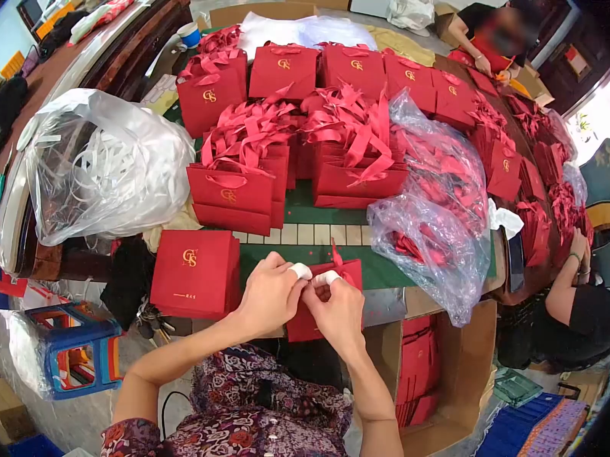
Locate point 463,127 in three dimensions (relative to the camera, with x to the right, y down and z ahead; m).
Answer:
(0.444, -0.277, 0.499)

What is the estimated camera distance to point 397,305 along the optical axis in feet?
1.397

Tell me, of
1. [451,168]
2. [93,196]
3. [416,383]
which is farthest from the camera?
[416,383]

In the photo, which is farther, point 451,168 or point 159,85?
point 159,85

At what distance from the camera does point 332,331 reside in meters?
0.309

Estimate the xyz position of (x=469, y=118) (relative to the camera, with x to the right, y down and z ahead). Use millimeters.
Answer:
(453, -294, 470)

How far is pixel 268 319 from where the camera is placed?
28.8 centimetres

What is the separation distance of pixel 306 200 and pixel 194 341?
318 millimetres

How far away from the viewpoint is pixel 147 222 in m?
0.309

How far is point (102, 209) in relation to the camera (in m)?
0.221

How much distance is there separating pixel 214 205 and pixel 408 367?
0.787 meters

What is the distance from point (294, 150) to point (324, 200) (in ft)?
0.411

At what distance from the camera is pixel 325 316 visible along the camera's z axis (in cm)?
31.7

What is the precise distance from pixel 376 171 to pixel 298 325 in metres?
0.287

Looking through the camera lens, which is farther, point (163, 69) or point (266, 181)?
point (163, 69)

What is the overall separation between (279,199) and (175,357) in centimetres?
30.0

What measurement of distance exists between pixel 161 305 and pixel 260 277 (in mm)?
204

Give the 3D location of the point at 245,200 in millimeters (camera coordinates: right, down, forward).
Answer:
(-96, -45, 371)

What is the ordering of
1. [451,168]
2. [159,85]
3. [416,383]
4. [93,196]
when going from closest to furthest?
[93,196] < [451,168] < [159,85] < [416,383]

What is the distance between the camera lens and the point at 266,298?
0.294 m

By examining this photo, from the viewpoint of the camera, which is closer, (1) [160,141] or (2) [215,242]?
(1) [160,141]

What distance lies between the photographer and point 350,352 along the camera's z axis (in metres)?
0.301

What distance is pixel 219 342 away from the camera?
27.6 cm
